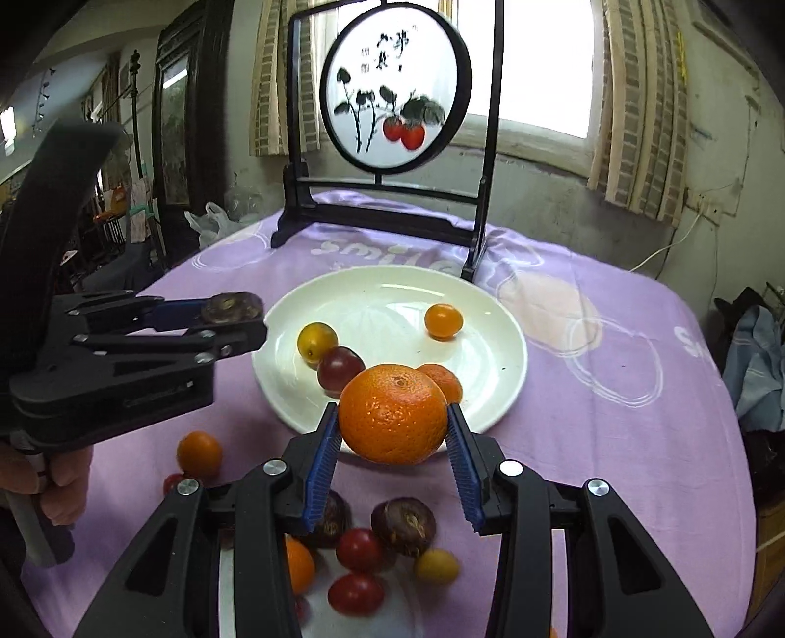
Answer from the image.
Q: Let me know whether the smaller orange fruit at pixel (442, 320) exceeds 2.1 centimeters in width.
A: yes
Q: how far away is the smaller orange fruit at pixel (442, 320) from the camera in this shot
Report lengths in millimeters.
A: around 297 millimeters
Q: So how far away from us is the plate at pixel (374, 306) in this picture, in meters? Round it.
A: around 0.35 meters
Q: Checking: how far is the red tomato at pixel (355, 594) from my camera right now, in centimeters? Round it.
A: around 12 centimeters
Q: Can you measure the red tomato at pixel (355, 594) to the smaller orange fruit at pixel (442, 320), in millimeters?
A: around 246 millimeters
